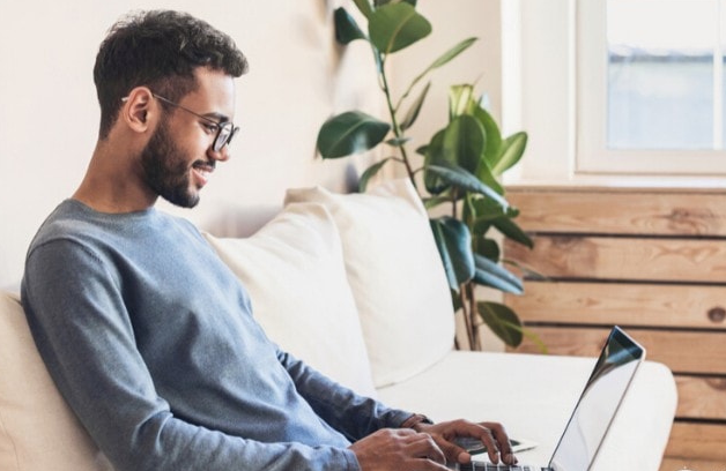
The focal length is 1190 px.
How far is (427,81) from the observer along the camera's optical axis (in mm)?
3359

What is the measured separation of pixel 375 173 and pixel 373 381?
2.81 ft

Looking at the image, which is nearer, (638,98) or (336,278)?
(336,278)

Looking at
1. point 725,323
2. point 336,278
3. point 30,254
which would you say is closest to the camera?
point 30,254

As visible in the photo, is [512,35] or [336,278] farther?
[512,35]

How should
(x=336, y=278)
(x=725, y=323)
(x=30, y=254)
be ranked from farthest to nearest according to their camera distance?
1. (x=725, y=323)
2. (x=336, y=278)
3. (x=30, y=254)

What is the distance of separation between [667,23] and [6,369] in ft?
8.55

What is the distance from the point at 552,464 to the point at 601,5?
207 centimetres

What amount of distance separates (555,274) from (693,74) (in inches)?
30.4

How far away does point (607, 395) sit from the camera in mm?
1623

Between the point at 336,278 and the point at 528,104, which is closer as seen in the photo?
the point at 336,278

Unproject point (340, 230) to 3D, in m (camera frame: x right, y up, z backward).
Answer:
(-0.05, 0.01, -2.45)

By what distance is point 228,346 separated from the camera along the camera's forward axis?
1571 millimetres

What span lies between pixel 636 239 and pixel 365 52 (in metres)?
0.88

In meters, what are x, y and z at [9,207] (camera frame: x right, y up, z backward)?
(-0.48, 0.04, -1.62)

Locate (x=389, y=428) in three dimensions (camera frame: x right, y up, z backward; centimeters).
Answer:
(4, -27, -164)

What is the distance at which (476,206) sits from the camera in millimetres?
3101

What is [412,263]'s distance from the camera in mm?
2604

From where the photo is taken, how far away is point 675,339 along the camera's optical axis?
125 inches

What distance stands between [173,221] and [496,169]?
1549mm

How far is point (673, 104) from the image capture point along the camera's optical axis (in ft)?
11.6

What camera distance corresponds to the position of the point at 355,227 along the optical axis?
8.09 ft

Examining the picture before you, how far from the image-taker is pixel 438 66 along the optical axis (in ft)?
9.80
